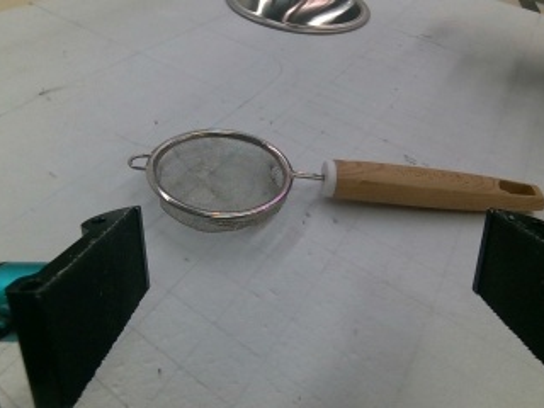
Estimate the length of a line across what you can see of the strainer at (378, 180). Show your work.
Physical size ≈ 18.9 cm
Opposite edges: (148, 180), (510, 180)
Size in the image = 510 - 148 = 362 px
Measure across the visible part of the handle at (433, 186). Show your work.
Physical size ≈ 2.0 cm
Opposite edges: (432, 208), (435, 170)
Size in the image = √((435 - 432)² + (208 - 170)²) = 38 px
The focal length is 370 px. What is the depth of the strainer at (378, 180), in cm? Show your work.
Distance from the camera = focal length × physical size / size in the image = 370 × 18.9 / 362 = 19.3 cm
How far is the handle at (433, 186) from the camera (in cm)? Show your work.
Distance from the camera = focal length × physical size / size in the image = 370 × 2.0 / 38 = 19.5 cm
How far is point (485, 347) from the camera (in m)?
0.143
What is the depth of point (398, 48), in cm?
34.3
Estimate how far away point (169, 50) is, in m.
0.290
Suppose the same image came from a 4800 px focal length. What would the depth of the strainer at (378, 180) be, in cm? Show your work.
Distance from the camera = focal length × physical size / size in the image = 4800 × 18.9 / 362 = 250.6 cm
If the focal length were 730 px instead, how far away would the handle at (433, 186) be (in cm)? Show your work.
Distance from the camera = focal length × physical size / size in the image = 730 × 2.0 / 38 = 38.4 cm
